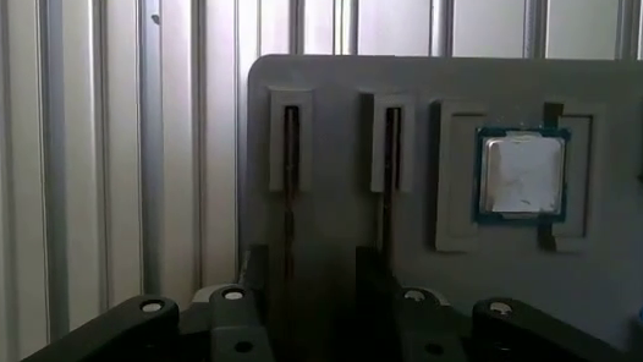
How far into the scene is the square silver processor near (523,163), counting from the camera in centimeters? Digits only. 18.1
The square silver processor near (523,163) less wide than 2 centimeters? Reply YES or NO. NO
